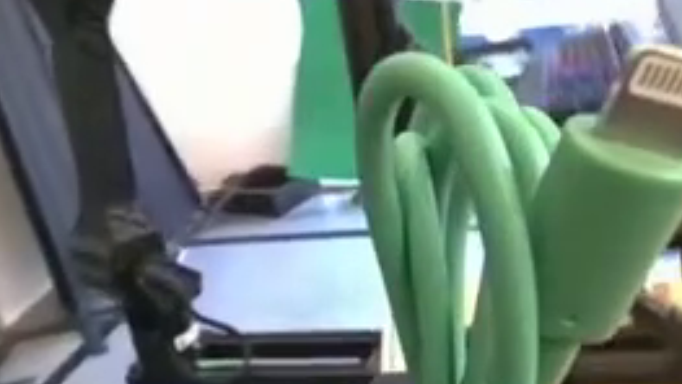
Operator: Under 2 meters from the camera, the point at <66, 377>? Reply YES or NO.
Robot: NO
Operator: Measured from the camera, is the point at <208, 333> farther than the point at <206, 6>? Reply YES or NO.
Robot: NO
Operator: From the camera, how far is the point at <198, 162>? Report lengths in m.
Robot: 3.63 meters
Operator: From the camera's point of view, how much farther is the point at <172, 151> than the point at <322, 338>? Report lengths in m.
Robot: 2.78 meters
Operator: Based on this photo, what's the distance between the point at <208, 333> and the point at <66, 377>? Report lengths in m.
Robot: 2.02 meters
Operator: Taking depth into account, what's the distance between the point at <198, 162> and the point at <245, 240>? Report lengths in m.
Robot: 0.40 meters
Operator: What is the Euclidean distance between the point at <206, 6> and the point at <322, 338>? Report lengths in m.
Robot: 2.84 meters
